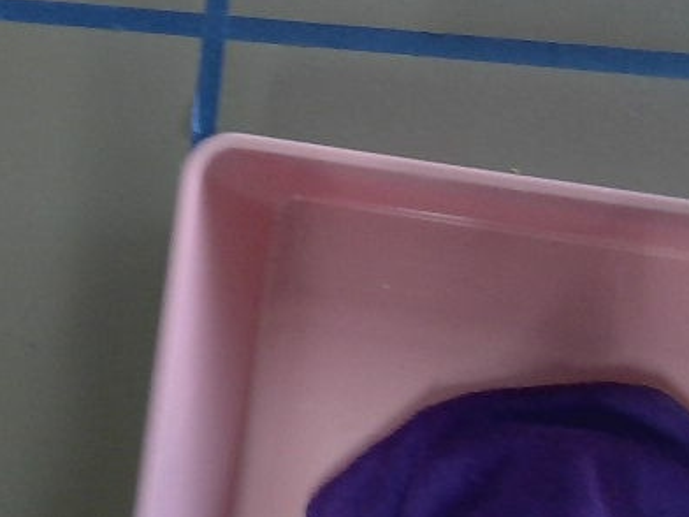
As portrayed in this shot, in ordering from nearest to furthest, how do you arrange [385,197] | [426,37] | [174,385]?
[174,385], [385,197], [426,37]

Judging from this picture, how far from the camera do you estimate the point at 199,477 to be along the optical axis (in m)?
0.28

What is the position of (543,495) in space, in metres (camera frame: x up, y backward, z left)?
(-0.084, -0.294, -0.071)

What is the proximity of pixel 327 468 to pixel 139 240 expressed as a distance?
120 mm

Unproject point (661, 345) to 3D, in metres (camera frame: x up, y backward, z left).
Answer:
(-0.033, -0.314, -0.121)

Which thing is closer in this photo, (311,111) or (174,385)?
(174,385)

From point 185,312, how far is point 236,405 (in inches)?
3.48

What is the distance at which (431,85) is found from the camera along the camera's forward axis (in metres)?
0.32

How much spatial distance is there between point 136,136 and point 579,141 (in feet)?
0.59

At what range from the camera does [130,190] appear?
13.17 inches

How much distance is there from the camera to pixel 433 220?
0.32 meters

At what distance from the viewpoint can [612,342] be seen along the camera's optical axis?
0.32m

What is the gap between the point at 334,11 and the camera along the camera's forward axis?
1.070ft

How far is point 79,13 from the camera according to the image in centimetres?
33.5

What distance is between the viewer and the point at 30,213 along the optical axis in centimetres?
33.9

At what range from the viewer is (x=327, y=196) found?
316 mm

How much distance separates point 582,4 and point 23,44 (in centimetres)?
23.1

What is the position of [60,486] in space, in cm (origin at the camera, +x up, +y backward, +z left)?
(-9.4, -34.1, 11.8)

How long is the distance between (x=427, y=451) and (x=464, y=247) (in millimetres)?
79

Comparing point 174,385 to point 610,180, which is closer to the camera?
point 174,385

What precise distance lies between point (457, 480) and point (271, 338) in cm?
8.9

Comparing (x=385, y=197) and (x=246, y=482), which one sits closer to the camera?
(x=385, y=197)

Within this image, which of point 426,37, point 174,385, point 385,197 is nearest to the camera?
point 174,385
